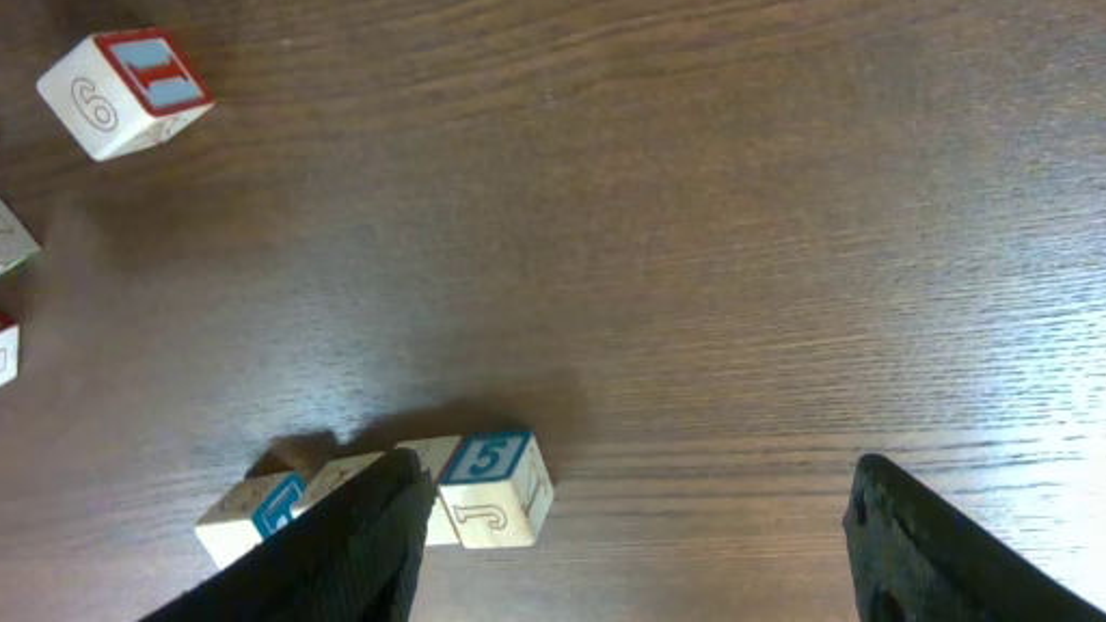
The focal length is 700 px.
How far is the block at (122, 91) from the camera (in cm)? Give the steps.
Physical size ≈ 4.2 cm
Endpoints: (69, 130), (177, 51)
Size in pixels = √((177 − 69)² + (130 − 51)²) = 134 px
Depth = focal length × physical size / size in pixels = 700 × 4.2 / 134 = 21.9 cm
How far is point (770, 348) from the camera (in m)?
0.247
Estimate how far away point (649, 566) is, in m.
0.292
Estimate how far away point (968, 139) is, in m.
0.210
